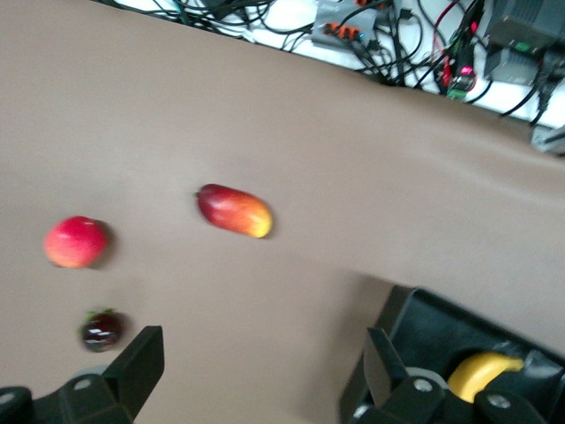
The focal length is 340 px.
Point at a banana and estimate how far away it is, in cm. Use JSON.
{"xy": [471, 375], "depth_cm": 48.9}
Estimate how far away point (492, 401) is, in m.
0.10
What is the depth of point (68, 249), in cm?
49.8
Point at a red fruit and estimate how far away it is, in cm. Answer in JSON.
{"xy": [75, 242], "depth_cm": 49.9}
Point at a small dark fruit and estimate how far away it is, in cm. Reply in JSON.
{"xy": [102, 329], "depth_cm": 51.2}
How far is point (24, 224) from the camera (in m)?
0.57
